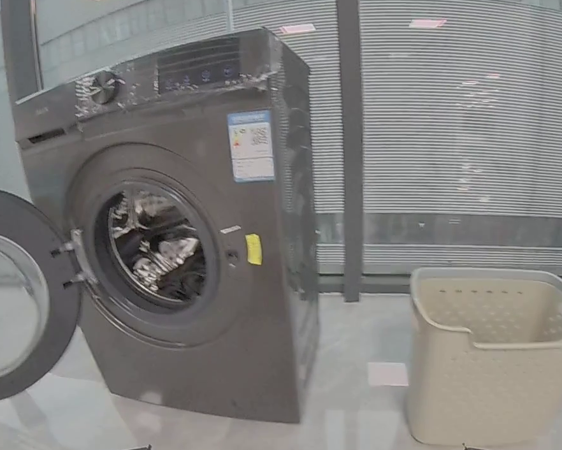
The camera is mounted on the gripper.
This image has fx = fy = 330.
what depth is the grey washing machine at (199, 129) at
Use centimetres.
That's 53.2cm.

Check the photo: how much farther is the spot at pixel (466, 172) than the spot at pixel (178, 84)? Use centimetres.
Close to 63.5cm.

Can you tell me whether the spot at pixel (162, 440) or the cream perforated laundry basket at (496, 357) is closer to the camera?
The nearer one is the cream perforated laundry basket at (496, 357).

Between the spot at pixel (527, 230) and the spot at pixel (45, 420), what's closest to the camera?
The spot at pixel (45, 420), by the look of it.

distance from camera to the spot at pixel (494, 223)? Use centimetres.
Looks like 118.4cm.

How far off is the spot at pixel (394, 183) from whoever took this picture? Use centimetres.
I'd say 122.1cm.

